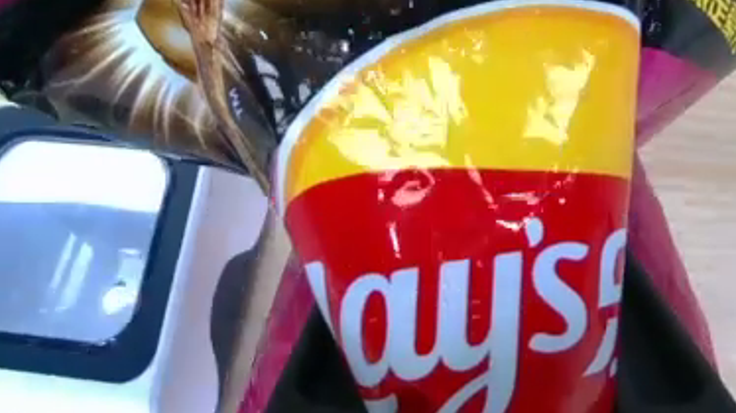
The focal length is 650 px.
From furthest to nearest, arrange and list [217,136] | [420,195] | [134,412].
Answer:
[134,412], [217,136], [420,195]

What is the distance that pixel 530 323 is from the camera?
7.0 centimetres

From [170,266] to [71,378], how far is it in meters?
0.046

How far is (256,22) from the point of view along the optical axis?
84 mm

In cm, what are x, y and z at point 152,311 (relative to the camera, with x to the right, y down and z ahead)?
(-7.0, 3.5, 21.9)

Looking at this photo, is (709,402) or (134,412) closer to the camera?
(709,402)

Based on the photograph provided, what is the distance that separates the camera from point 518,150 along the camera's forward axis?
0.228ft

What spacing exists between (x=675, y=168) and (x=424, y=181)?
25.9 centimetres

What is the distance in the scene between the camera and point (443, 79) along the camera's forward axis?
0.073m

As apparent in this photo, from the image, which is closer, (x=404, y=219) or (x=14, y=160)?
(x=404, y=219)

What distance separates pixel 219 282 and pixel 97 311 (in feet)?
0.140

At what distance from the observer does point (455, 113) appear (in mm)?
72

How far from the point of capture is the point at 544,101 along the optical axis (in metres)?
0.071

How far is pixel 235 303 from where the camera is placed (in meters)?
0.266

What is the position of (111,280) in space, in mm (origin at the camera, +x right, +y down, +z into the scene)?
(-86, 25, 228)

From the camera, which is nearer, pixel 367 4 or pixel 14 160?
pixel 367 4

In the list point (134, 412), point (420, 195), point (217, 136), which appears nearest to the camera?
point (420, 195)

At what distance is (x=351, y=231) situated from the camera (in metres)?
0.074

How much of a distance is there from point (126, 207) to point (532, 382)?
0.640 ft

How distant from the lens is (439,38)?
74 millimetres

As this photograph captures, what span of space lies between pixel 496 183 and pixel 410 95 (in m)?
0.014

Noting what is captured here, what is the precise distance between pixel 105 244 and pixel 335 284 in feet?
0.592

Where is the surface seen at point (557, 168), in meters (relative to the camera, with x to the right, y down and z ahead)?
(0.021, -0.004, 0.069)
